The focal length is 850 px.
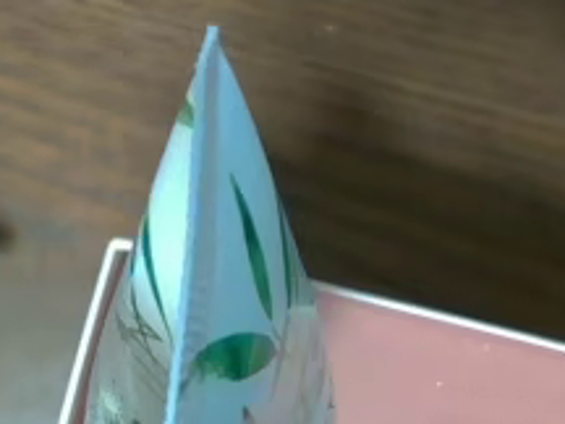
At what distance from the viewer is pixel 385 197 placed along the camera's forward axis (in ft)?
1.079

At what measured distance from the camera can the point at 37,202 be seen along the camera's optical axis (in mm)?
323

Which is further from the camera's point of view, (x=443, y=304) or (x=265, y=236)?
(x=443, y=304)

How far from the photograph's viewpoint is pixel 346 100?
1.090ft

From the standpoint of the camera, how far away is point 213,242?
86mm

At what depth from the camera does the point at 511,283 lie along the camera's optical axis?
328mm

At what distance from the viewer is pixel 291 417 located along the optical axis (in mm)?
108

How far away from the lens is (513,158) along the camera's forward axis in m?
0.333

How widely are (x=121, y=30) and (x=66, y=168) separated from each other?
0.059 m

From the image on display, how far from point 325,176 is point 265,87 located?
0.042 m

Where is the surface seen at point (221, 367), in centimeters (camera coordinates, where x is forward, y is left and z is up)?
(8.7, 0.6, -1.6)

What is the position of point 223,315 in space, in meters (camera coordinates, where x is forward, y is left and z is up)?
(0.088, 0.006, -0.011)

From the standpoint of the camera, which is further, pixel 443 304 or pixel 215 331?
pixel 443 304

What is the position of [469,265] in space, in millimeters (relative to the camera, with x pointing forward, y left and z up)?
(328, -70, -20)

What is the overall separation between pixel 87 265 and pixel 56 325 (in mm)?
26

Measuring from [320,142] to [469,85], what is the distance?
0.201 feet

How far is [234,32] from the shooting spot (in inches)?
13.15

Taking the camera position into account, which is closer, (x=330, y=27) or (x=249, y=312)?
(x=249, y=312)

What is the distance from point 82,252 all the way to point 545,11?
201 mm

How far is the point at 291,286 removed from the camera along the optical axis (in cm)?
10.9

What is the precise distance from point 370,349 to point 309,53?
0.116m
